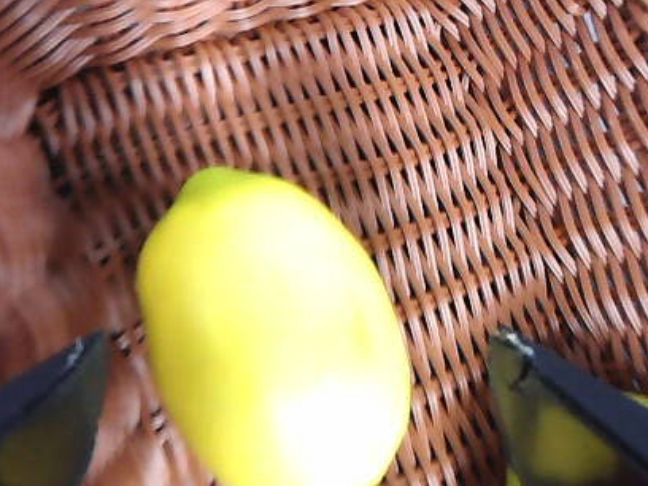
Q: Is point (164, 167) more remote from the camera than the wicker basket at (448, 64)? (Y/N)
A: N
Q: Is the yellow lemon at (275, 340) more remote from the camera than point (48, 474)? (Y/N)
A: Y
Q: What's the distance from my viewpoint to point (593, 224)? Tell me briefly.
A: Depth: 0.218m.
Q: Range to point (548, 11)? Tell me briefly.
A: Approximately 0.212m.
Q: i need the depth for point (594, 143)
Tell me briefly.
A: 0.211m.
Q: Calculate the distance from the yellow lemon at (275, 340) to point (548, 11). Tell me briefly.
A: Just about 0.132m.
Q: Let me check the distance from point (594, 143) to the wicker basket at (448, 64). Answer in a sentence.
A: I get 0.052m.
Q: From the camera, how far is point (561, 170)? Tell me briefly.
A: Close to 0.221m.
